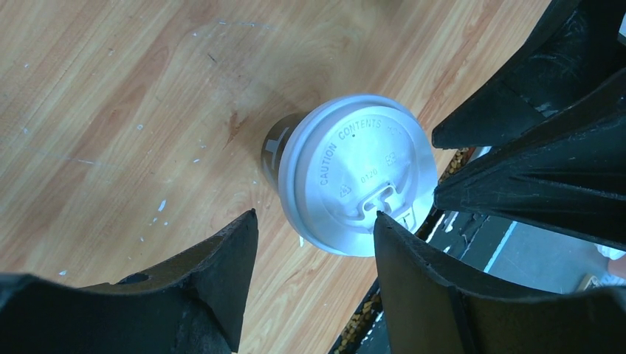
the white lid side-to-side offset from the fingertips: 2.1 cm right
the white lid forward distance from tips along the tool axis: 2.5 cm
